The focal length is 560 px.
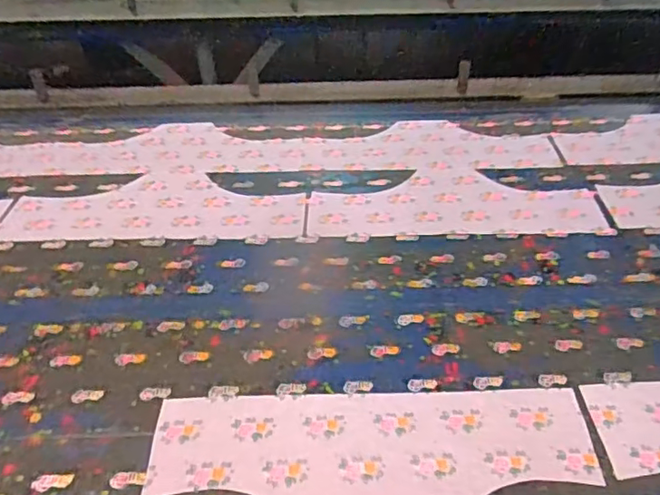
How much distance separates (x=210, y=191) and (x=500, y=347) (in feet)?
1.800

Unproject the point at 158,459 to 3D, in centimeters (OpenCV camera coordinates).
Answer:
(-17.6, 21.8, 59.2)

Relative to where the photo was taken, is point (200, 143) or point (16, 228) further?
point (200, 143)

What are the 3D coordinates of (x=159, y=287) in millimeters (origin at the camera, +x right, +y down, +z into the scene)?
(-234, 56, 793)

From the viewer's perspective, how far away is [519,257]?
2.601 ft

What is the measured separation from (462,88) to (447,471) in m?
0.897

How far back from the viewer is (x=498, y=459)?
0.571 m

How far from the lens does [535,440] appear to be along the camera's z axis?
0.581 metres

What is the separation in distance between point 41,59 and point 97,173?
103.2 cm

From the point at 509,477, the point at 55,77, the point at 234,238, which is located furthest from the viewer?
the point at 55,77

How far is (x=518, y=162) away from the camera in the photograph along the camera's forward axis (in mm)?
993

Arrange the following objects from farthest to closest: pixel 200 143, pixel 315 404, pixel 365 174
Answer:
1. pixel 200 143
2. pixel 365 174
3. pixel 315 404

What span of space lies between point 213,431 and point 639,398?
0.475 metres

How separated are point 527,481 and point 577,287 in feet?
0.986

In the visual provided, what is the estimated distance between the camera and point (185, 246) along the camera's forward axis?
861 mm

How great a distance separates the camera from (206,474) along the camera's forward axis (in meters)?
0.577

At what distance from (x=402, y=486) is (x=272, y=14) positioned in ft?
5.089

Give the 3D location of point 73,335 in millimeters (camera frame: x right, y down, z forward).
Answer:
(-322, 111, 733)

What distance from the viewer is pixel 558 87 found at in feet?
4.018

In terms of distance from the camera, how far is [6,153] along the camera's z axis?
1.110m

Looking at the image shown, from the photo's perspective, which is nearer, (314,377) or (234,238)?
(314,377)

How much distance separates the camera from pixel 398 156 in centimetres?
102.8

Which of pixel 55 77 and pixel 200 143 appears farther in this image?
pixel 55 77
